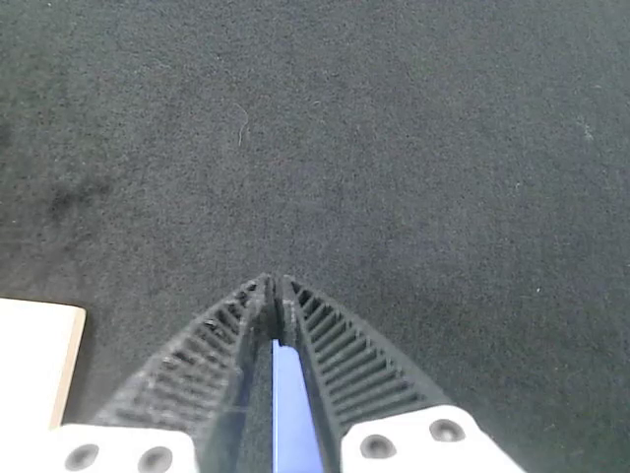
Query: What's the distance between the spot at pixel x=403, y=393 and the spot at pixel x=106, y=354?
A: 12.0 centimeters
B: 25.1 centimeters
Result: A
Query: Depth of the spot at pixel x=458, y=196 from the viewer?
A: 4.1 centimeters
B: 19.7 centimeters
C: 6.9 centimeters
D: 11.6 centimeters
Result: B
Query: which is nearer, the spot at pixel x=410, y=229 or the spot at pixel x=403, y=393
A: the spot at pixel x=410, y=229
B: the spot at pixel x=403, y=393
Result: B
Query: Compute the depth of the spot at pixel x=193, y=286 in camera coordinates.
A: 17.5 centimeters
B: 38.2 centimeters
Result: A
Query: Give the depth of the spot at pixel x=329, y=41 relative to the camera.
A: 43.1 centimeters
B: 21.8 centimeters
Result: B
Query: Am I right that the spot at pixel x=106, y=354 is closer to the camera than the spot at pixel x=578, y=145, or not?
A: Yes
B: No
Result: A
